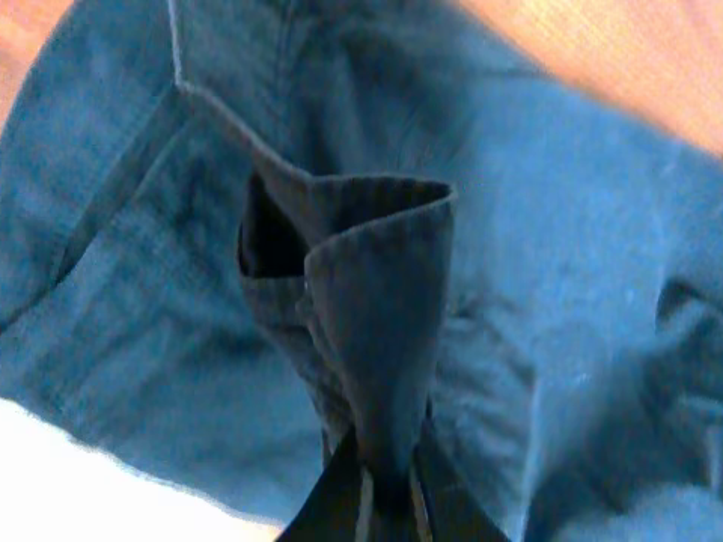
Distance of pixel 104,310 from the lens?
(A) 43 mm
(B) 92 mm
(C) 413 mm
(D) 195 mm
(D) 195 mm
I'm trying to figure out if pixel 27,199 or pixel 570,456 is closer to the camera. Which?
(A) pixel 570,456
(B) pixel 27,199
(B) pixel 27,199
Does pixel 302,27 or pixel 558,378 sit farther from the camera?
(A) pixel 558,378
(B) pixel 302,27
(A) pixel 558,378
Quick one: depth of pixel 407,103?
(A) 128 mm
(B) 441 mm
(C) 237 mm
(C) 237 mm
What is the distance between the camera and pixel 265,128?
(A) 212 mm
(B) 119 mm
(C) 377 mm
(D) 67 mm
(A) 212 mm
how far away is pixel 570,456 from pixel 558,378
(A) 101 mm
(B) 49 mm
(B) 49 mm
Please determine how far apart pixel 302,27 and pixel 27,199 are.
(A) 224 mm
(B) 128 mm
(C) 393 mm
(B) 128 mm
